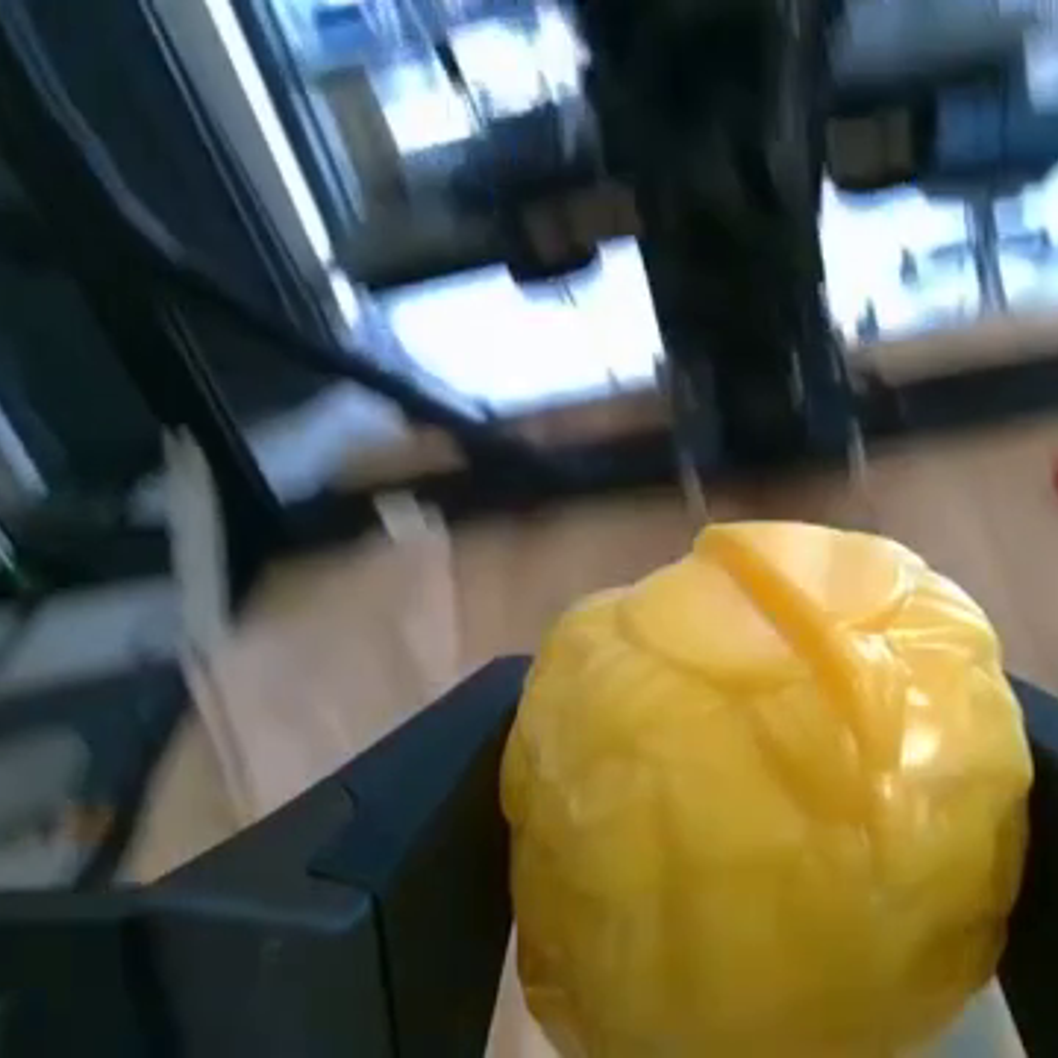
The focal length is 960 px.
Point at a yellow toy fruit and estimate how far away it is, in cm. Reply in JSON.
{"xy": [768, 768], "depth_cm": 7.6}
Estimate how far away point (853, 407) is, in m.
0.628
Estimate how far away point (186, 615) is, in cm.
60.2
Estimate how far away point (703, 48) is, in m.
0.389
